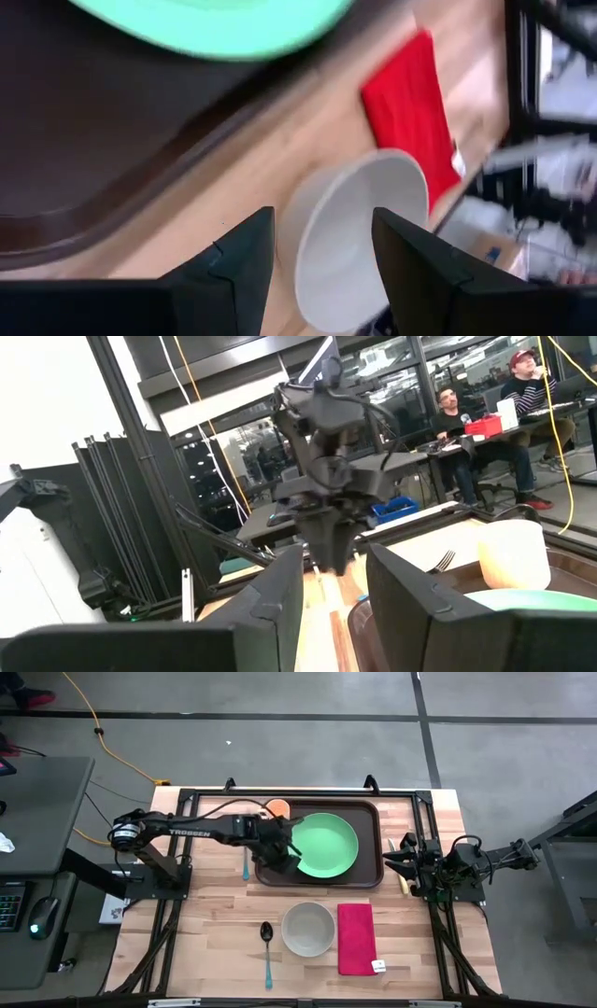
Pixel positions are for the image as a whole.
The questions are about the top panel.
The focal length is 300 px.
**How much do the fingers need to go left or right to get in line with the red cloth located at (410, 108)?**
Just about 116 millimeters right.

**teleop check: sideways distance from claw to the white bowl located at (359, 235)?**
It comes to 57 millimeters right.

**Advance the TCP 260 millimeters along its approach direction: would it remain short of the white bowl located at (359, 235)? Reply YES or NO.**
NO

